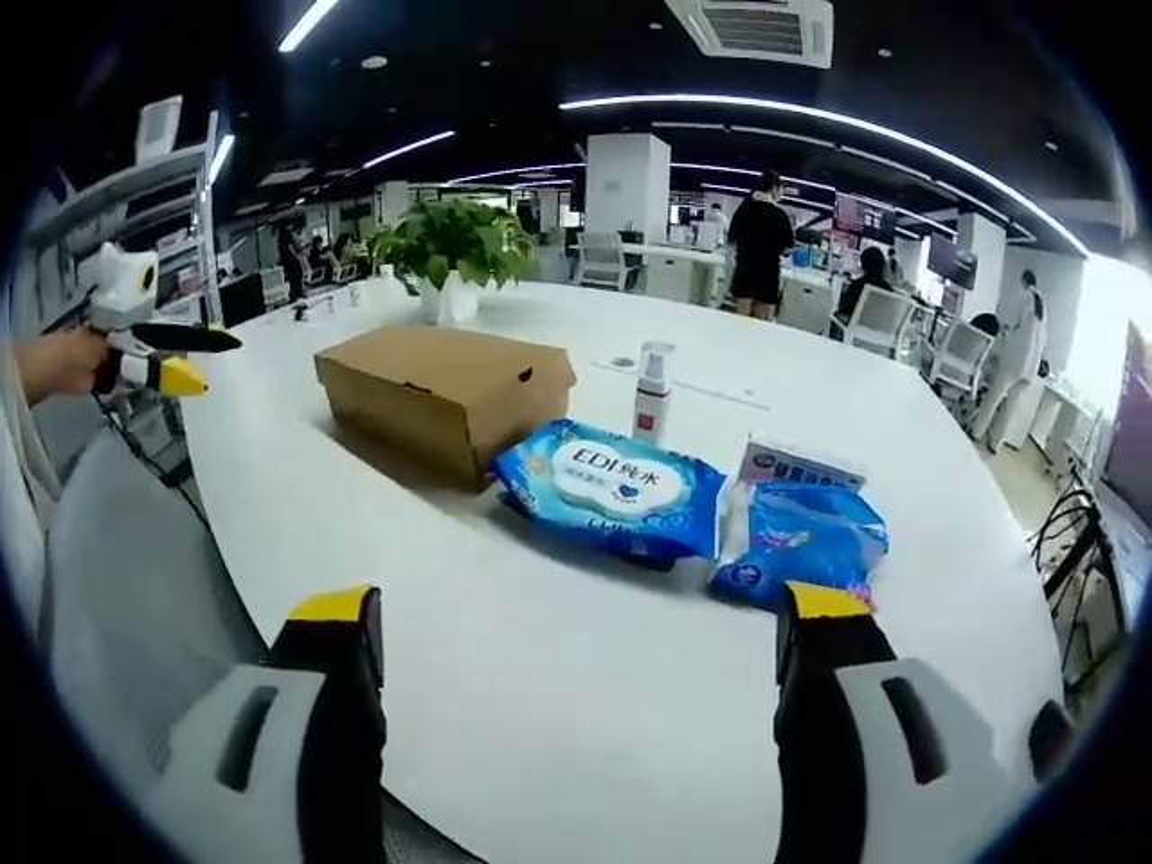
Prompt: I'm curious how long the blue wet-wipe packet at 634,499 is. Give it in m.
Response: I make the blue wet-wipe packet at 634,499 about 0.177 m.

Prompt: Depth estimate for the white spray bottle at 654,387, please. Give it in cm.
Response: Its depth is about 33.0 cm.

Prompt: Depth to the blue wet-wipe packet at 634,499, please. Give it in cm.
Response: It's about 27.6 cm away.

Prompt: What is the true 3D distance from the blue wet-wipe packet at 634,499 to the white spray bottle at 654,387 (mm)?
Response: About 106 mm, straight-line.

